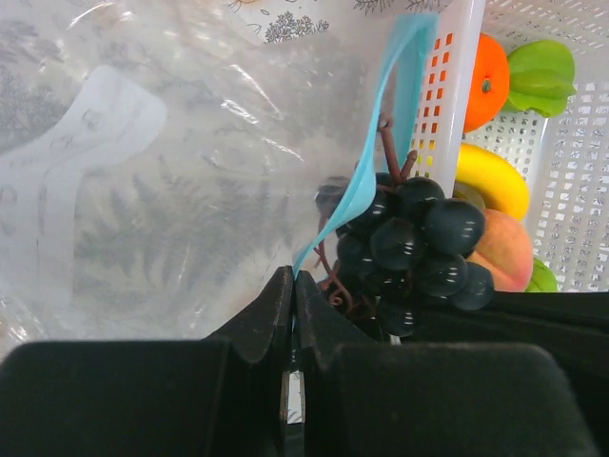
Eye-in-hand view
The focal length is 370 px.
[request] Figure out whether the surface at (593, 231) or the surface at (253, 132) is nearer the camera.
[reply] The surface at (253, 132)
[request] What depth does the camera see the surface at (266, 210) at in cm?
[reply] 29cm
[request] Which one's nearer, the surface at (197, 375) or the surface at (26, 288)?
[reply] The surface at (197, 375)
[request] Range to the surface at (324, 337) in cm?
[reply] 8cm
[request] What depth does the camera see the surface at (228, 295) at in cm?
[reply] 29cm
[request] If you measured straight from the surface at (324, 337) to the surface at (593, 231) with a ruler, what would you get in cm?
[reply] 41cm
